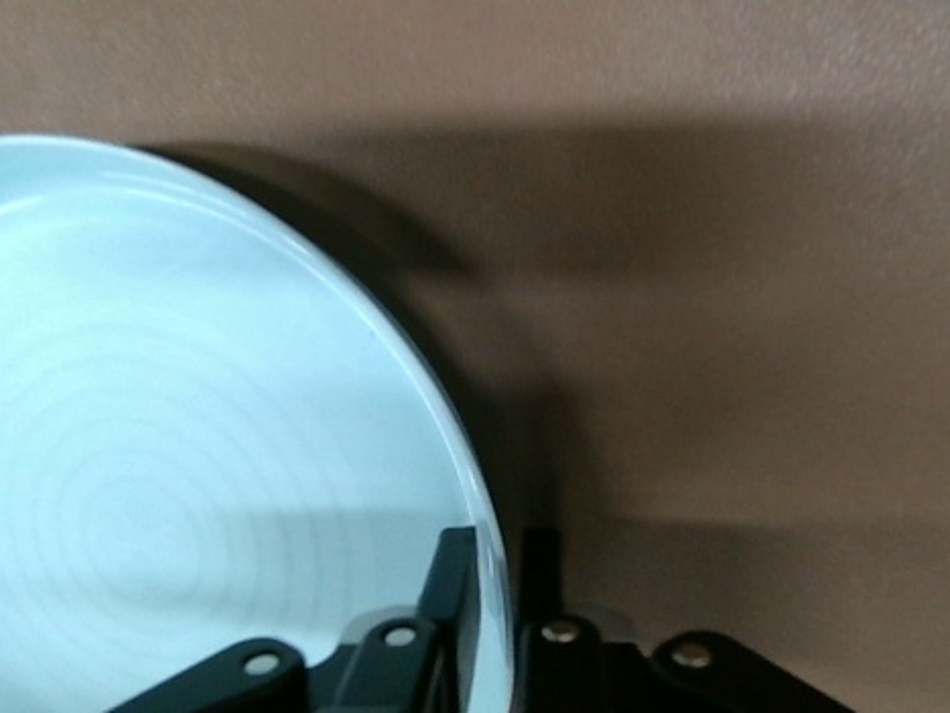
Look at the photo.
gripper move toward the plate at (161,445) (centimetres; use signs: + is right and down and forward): [-7.7, -2.3, 1.5]
